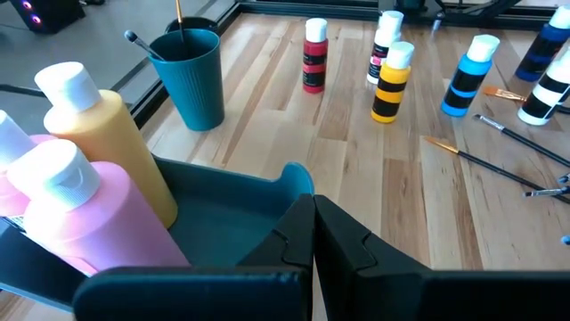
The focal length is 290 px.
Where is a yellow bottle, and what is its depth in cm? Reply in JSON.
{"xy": [87, 119], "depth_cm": 18.1}
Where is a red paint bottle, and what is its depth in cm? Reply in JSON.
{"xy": [315, 26], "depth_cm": 36.8}
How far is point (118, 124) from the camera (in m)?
0.20
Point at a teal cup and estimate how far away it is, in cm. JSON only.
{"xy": [189, 69], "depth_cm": 30.7}
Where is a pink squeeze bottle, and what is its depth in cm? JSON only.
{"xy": [92, 219], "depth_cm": 13.5}
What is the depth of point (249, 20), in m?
0.62
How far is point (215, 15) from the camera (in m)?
0.60
